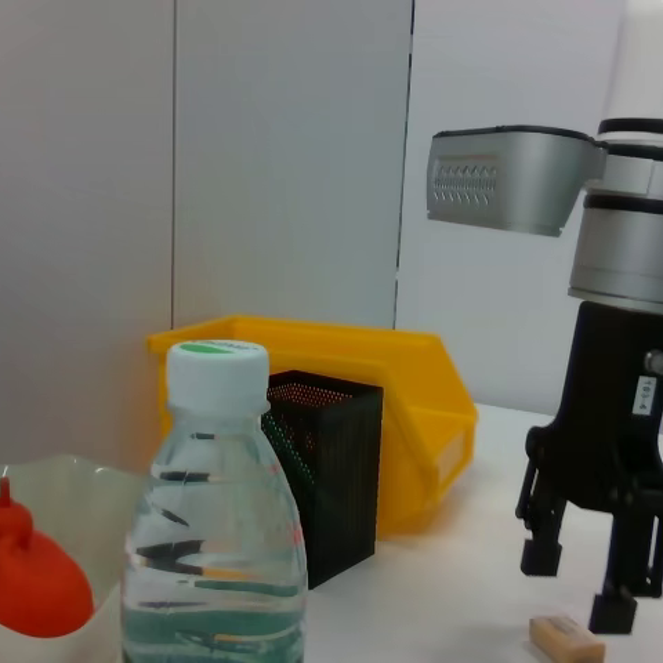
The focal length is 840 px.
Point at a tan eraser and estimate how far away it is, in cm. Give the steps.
Location: (568, 638)
Edges: (529, 638), (597, 638)
Size in the image = 597 - 529 = 68 px
Real size ≈ 3.3 cm
Distance from the camera = focal length · real size / size in the image = 840 · 3.3 / 68 = 40.8 cm
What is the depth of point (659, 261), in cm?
33.6
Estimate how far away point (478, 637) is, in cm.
44.5
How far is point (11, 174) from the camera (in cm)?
54.2
